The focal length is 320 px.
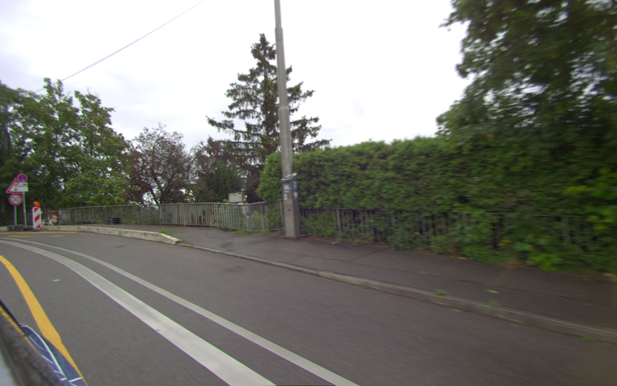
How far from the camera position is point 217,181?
16.3 meters

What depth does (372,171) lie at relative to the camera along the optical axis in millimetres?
7846

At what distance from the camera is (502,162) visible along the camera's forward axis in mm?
5831

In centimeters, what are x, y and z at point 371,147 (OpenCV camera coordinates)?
(179, -115, 849)

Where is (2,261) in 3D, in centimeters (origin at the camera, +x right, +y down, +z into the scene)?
(-755, 169, 805)

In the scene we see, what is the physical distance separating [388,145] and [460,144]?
92.8 inches

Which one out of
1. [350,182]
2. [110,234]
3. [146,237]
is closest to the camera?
[350,182]

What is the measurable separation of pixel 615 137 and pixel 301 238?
6558mm

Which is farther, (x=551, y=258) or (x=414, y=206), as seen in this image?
(x=414, y=206)

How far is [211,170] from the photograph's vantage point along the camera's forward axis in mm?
16519

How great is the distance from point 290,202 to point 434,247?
12.7ft

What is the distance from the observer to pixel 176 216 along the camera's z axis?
14.9 meters

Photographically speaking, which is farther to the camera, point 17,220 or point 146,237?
point 17,220

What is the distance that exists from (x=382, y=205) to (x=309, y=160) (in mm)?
2698

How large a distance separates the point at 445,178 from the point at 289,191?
13.4ft

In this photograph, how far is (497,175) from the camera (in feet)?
19.5

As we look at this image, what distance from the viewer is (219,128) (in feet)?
73.0

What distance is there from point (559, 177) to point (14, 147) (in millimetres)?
34758

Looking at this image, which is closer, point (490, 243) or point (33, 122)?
point (490, 243)

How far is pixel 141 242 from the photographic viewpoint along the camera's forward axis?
1069 centimetres

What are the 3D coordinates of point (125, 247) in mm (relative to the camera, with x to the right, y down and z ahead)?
(-5333, 1602, 9587)

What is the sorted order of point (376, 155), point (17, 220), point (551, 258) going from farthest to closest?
point (17, 220) > point (376, 155) > point (551, 258)

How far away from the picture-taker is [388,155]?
8.23 m
